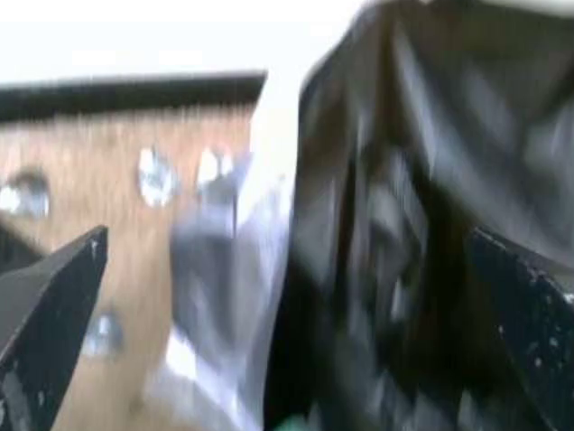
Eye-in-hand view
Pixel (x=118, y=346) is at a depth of 466 millimeters.
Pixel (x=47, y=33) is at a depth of 503 millimeters.
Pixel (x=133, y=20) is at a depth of 518 millimeters.
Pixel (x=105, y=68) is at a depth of 552 millimeters.
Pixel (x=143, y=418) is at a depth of 439 millimeters.
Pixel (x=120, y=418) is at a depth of 435 millimeters.
